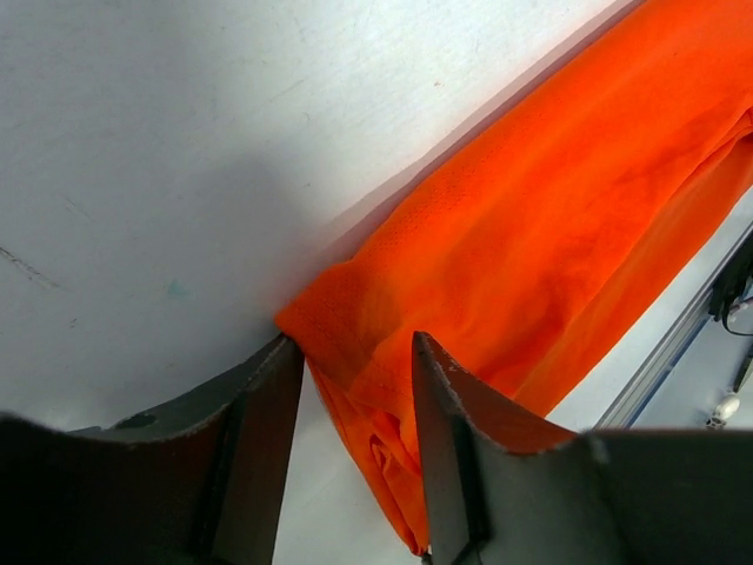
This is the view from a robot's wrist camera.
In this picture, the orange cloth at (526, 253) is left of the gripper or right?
Right
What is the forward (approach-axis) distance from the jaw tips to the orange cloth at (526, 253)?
6.7cm
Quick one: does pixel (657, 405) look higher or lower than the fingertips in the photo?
Lower
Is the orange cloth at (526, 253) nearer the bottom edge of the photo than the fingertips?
No
